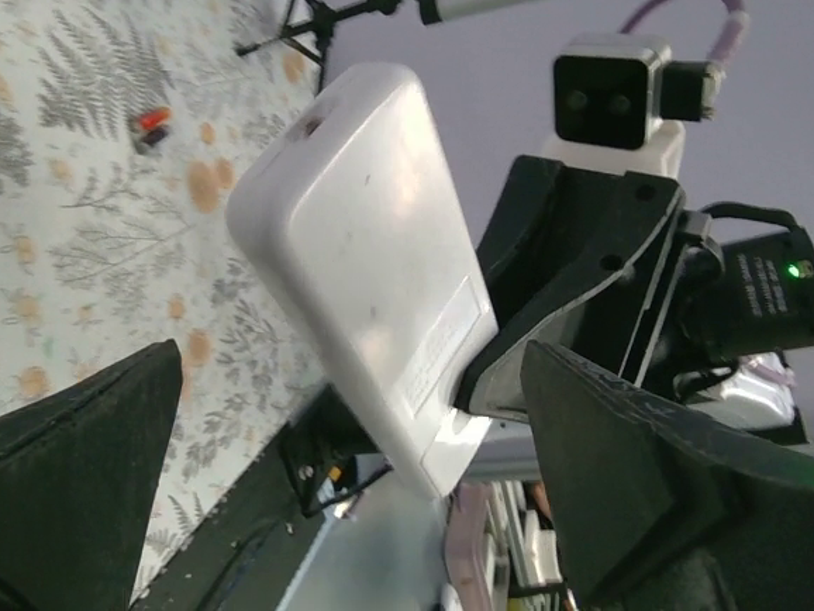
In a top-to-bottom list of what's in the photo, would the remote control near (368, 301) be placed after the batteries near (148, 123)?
yes
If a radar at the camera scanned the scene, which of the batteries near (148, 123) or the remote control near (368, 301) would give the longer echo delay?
the batteries
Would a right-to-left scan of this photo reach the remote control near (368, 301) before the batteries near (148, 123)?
yes
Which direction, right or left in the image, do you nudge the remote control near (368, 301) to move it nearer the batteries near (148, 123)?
left
